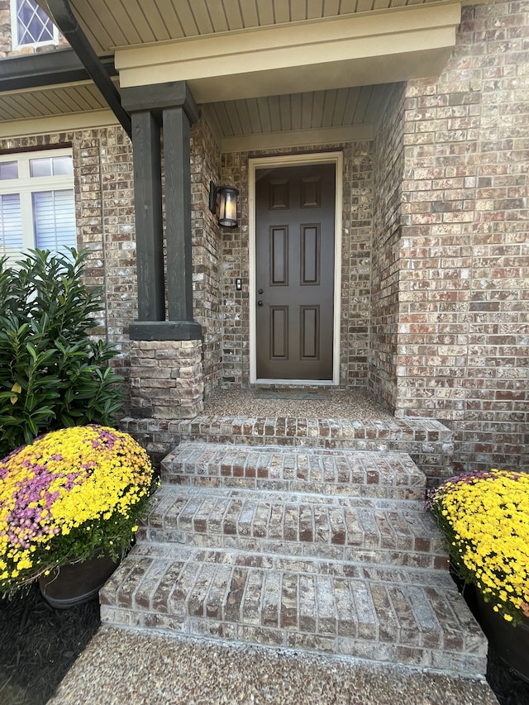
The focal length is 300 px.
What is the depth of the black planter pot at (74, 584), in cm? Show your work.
Opposite edges: (39, 590), (119, 563)
Physical size ≈ 38.2 cm
Size in the image = sqrt((119 - 39)^2 + (590 - 563)^2) = 84 px
Distance = focal length * physical size / size in the image = 300 * 38.2 / 84 = 136.4 cm
